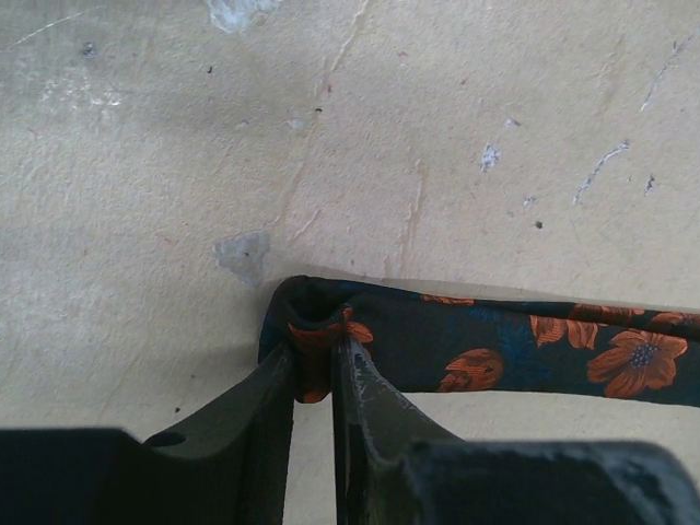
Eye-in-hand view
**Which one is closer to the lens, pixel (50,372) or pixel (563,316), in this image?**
pixel (50,372)

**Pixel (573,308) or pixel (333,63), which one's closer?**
pixel (333,63)

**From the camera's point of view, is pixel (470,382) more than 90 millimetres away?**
Yes.

